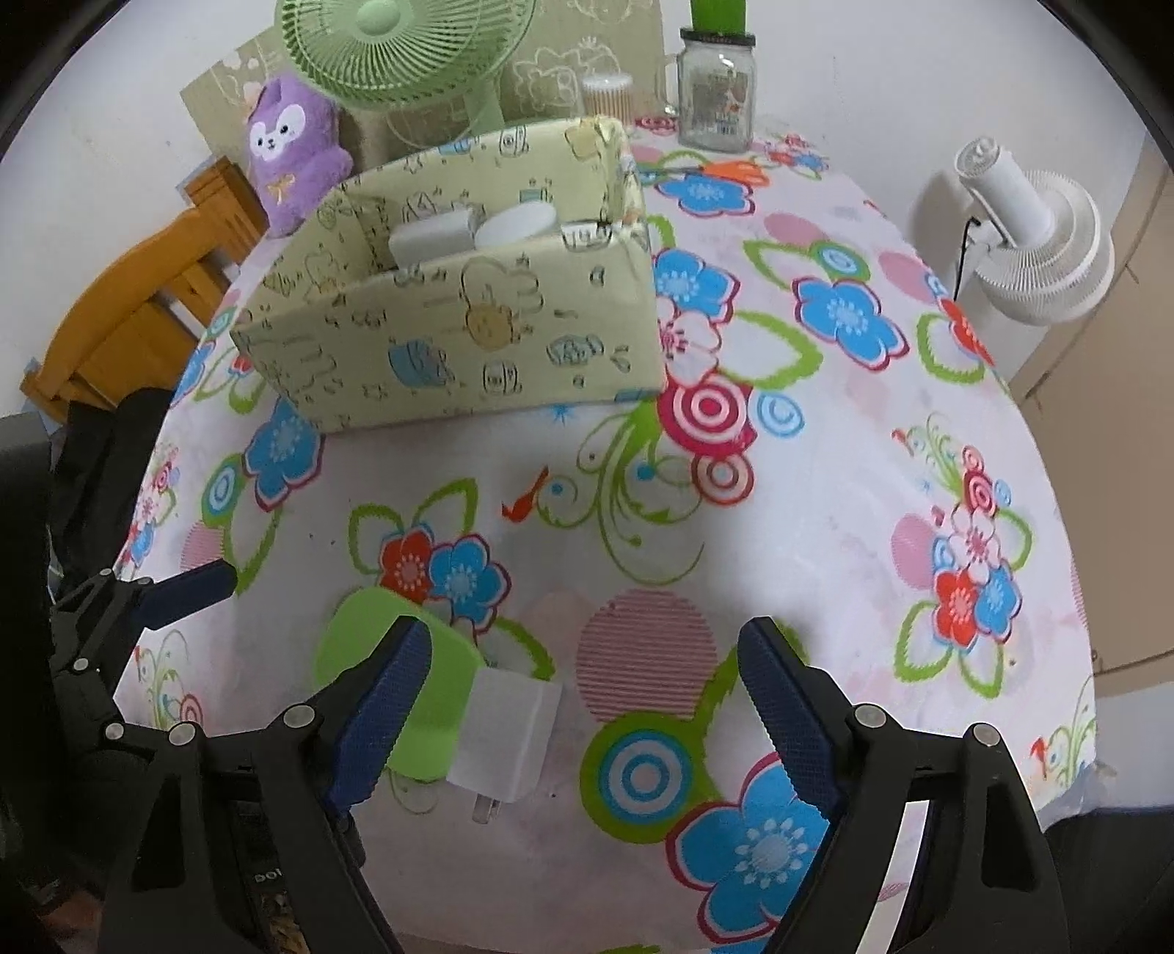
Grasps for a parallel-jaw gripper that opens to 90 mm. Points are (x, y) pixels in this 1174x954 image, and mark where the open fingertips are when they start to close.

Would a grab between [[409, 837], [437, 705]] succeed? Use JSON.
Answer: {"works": false, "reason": "misses"}

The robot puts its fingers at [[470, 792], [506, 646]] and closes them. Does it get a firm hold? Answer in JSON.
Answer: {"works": true}

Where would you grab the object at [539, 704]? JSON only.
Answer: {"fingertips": [[459, 710], [577, 747]]}

